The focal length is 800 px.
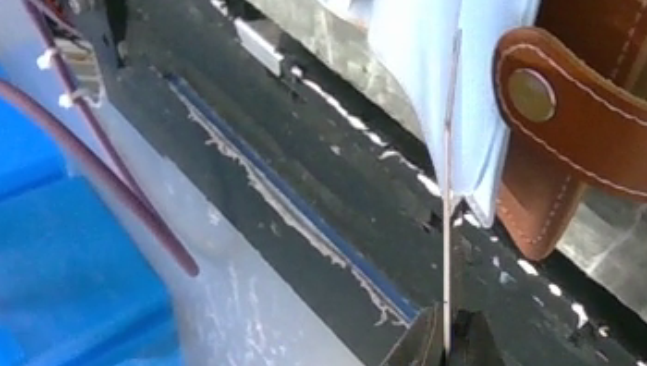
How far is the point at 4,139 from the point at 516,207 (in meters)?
0.547

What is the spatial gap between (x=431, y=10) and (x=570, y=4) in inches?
1.78

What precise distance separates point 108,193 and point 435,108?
1.508ft

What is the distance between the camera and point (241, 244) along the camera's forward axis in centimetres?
39.6

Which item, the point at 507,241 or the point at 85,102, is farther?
the point at 85,102

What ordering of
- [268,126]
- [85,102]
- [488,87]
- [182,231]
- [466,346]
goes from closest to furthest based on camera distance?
1. [466,346]
2. [488,87]
3. [268,126]
4. [182,231]
5. [85,102]

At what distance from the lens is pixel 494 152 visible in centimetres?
15.6

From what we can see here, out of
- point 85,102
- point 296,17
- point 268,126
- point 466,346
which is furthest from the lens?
point 85,102

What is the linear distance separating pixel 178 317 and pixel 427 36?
441mm

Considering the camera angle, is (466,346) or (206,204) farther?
(206,204)

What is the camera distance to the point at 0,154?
63.1 centimetres

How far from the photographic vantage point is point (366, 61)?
23.9 cm

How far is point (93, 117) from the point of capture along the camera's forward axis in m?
0.523

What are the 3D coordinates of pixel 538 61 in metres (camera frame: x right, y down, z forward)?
(0.035, -0.020, 0.128)

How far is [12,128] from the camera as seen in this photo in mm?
649

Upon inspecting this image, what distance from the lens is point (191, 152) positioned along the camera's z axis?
0.392 metres

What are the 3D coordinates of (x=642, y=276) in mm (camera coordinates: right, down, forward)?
(73, 21, 174)

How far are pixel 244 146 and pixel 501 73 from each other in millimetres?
218

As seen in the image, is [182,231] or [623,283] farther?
[182,231]

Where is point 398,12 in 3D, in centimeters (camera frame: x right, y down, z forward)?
(1.8, -4.0, 19.1)

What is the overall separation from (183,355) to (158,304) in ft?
0.240

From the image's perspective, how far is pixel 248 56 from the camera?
306 millimetres

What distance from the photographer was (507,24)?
14.0cm
